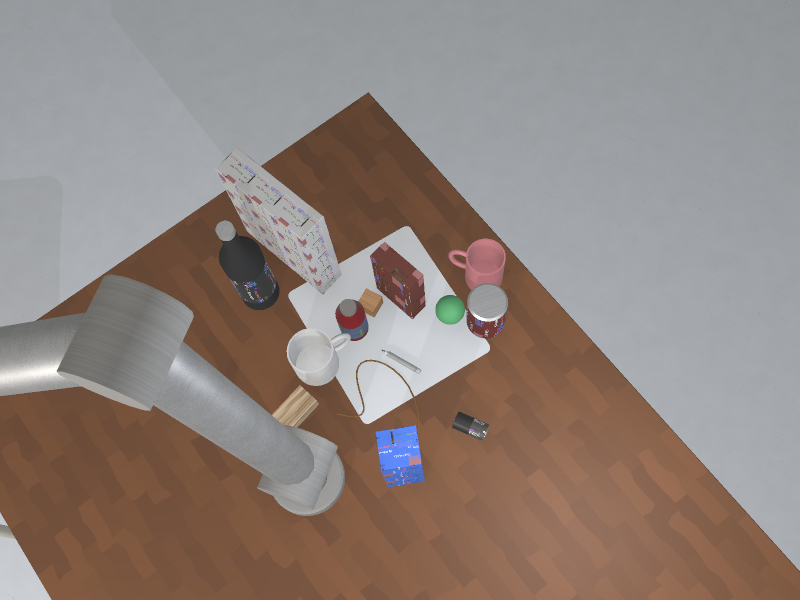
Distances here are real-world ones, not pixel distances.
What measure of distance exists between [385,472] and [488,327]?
344 millimetres

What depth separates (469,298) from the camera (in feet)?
5.315

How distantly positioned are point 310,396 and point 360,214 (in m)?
0.395

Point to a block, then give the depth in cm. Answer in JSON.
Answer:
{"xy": [296, 408], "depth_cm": 165.0}

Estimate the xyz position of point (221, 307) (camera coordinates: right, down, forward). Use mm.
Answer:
(-352, 15, 1758)

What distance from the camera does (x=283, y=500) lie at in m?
1.588

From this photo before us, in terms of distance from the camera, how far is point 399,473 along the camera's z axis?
1.499 meters

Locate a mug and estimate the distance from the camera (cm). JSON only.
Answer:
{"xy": [315, 355], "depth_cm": 170.9}

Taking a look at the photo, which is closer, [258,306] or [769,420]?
[258,306]

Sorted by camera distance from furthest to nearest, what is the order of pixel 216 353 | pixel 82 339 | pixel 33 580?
pixel 33 580
pixel 216 353
pixel 82 339

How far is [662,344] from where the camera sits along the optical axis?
254.6 cm

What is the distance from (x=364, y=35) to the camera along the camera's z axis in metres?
2.959

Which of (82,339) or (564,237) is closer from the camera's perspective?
(82,339)

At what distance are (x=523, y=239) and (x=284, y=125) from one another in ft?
2.790

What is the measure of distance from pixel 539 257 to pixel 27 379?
1.885 m

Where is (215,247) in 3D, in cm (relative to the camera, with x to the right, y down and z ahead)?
(-37.3, -10.6, 180.3)

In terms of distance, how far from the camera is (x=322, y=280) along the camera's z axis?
170.3 centimetres

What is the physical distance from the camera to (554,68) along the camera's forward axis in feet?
9.440

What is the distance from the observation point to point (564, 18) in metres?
2.941
